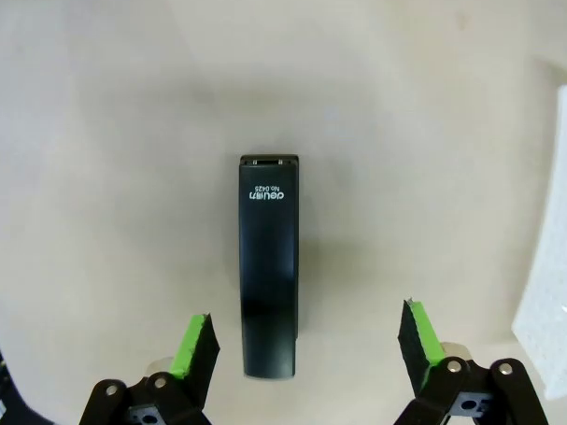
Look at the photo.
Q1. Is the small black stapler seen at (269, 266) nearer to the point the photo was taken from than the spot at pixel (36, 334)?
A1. Yes.

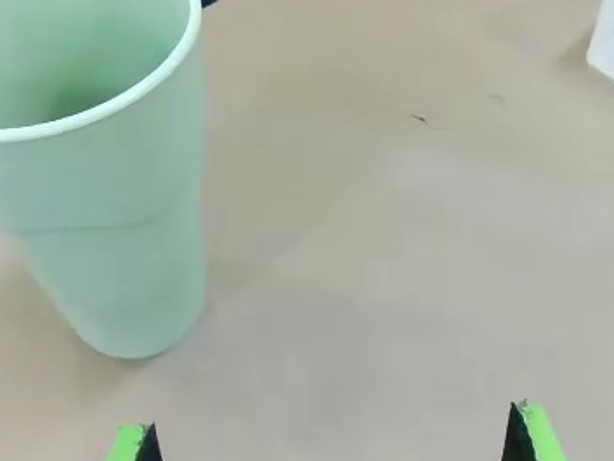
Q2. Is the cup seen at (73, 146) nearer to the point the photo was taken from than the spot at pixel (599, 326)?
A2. Yes.

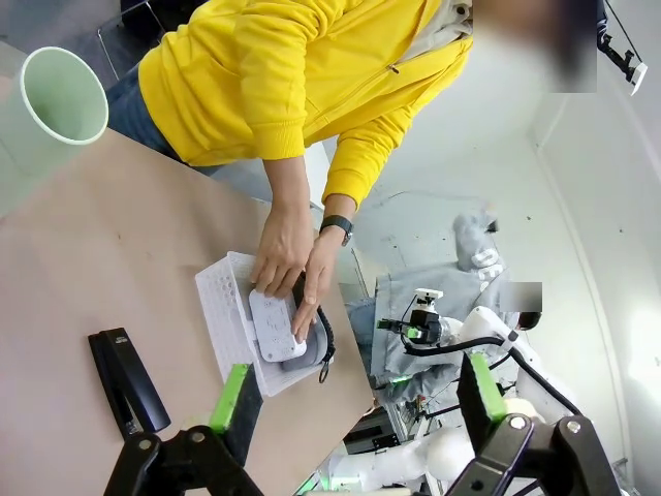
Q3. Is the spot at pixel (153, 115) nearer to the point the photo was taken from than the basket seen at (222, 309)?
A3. No.

